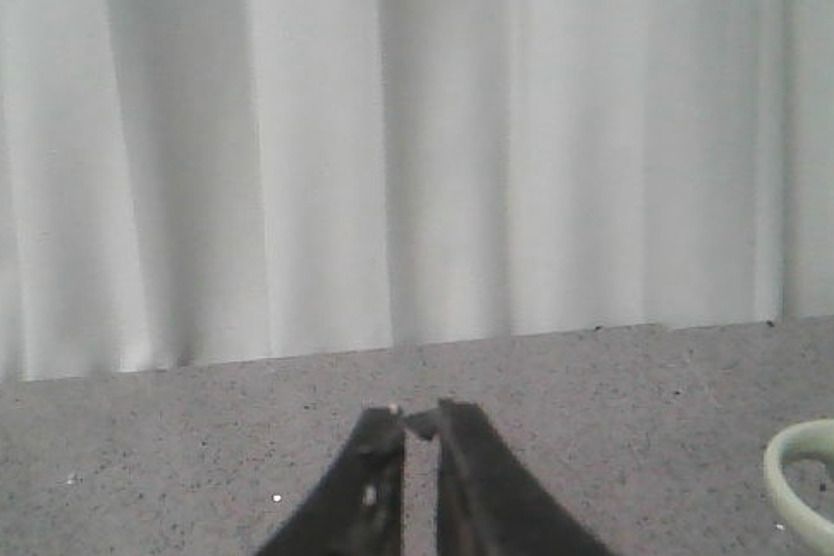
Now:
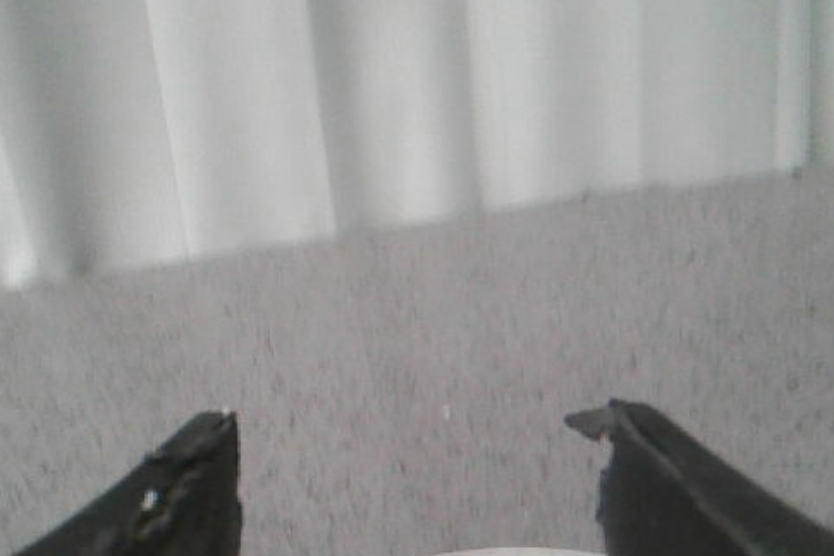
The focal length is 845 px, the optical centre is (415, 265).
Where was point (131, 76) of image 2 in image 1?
[242, 213]
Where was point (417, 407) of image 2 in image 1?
hidden
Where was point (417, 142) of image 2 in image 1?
[462, 277]
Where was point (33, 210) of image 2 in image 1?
[153, 312]
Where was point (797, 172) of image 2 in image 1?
[769, 325]
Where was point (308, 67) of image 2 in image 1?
[381, 215]
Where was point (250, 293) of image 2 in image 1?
[323, 393]
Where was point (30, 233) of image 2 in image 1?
[148, 329]
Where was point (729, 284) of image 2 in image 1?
[704, 419]
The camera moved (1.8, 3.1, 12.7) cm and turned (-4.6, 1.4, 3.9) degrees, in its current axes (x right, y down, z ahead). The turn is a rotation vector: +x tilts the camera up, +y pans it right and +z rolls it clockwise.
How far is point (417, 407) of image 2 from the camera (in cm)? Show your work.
Match in image 1: hidden, so can't triangulate
Depth ≈ 36.2 cm
